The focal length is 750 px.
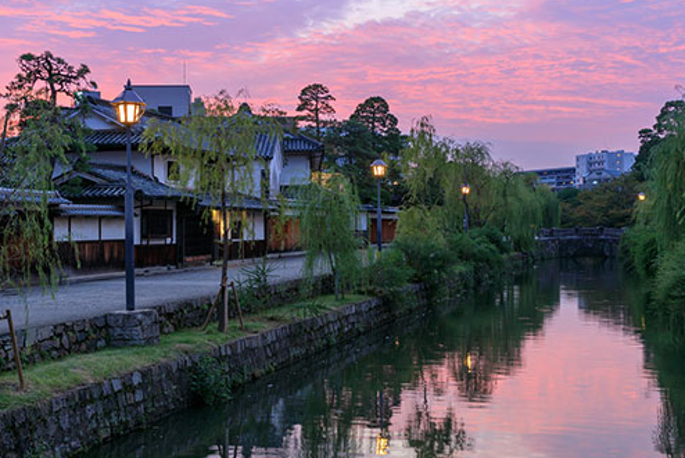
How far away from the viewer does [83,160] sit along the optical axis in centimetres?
2551

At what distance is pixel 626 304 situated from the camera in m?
32.0

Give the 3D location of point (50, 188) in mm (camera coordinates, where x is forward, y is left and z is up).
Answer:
(9868, 3932, 549)

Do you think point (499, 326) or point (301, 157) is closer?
point (499, 326)

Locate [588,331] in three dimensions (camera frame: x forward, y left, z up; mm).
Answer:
(24566, -7776, -3220)

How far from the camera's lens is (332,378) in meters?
16.5

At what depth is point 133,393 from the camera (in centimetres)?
1116

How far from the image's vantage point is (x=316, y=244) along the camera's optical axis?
20885 mm

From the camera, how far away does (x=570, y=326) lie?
2550 centimetres

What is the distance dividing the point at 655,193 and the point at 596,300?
9026 mm

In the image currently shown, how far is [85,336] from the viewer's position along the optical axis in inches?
482

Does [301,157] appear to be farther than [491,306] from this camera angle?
Yes

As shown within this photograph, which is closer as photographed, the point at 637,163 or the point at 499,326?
the point at 499,326

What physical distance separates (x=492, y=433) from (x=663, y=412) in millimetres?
3597

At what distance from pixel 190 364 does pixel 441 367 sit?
24.2ft

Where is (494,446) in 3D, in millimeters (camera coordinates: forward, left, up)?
(11457, -2241, -3219)

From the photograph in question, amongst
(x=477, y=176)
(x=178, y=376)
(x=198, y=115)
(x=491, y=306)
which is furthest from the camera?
(x=477, y=176)

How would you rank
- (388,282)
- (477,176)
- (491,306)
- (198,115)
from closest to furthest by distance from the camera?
1. (198,115)
2. (388,282)
3. (491,306)
4. (477,176)

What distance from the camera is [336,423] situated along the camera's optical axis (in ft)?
41.9

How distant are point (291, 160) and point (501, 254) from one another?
13181 millimetres

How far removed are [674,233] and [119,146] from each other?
19.8 metres

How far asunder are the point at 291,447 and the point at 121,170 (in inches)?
760

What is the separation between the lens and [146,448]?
10551 mm
